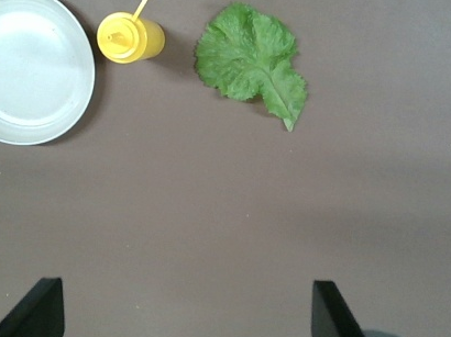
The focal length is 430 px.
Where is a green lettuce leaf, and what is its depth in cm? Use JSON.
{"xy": [244, 51], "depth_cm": 52.0}
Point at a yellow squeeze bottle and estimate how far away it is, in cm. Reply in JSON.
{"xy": [127, 37], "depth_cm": 38.8}
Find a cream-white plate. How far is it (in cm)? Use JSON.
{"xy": [14, 51], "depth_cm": 53.8}
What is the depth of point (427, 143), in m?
0.552
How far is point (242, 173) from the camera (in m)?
0.568
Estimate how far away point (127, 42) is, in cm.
38.8
